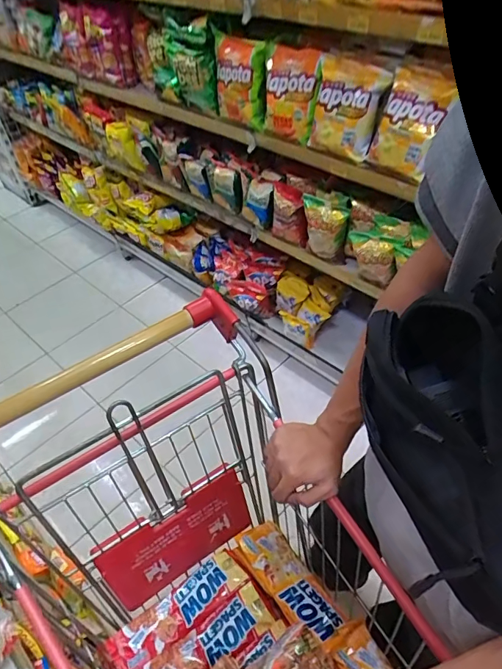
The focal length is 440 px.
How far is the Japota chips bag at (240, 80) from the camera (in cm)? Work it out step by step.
Edge pixels: (243, 37), (241, 124)
Actual span ~ 23.7 cm
Span in the image = sqrt((243 - 241)**2 + (124 - 37)**2) = 87 px
Distance = focal length * actual span / span in the image = 440 * 23.7 / 87 = 119.9 cm
